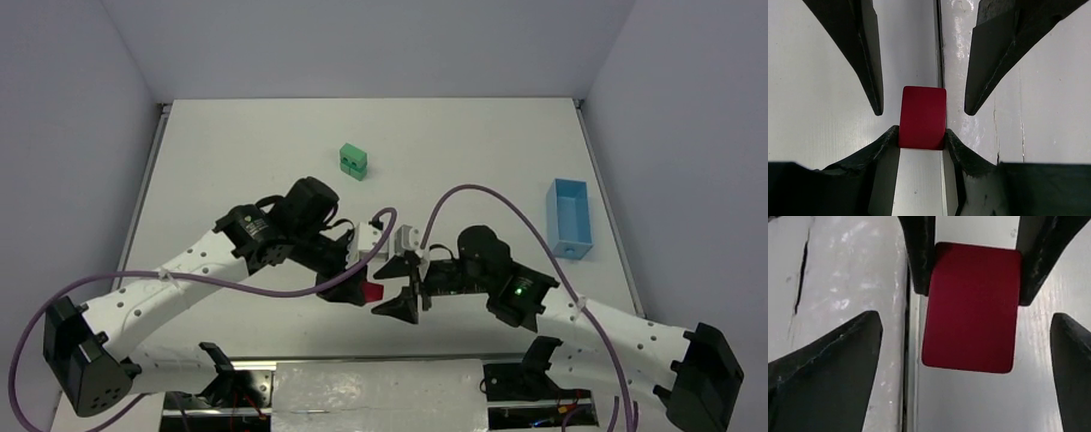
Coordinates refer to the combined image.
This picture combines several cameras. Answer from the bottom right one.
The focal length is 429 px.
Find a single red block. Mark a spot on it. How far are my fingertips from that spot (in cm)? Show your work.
Where the fingertips would meet: at (963, 322), depth ≈ 14.9 cm
Single red block: at (970, 306), depth ≈ 13.8 cm
Ahead = object depth − fingertip depth = 13.8 − 14.9 = -1.1 cm
Right of the fingertips ≈ 0.3 cm
Down from the fingertips ≈ -0.7 cm
Distance = √(ahead² + right² + down²) = √((-1.1)² + 0.3² + (-0.7)²) = 1.3 cm
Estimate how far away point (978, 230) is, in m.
0.390
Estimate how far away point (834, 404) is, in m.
0.106
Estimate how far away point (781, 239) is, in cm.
39.8
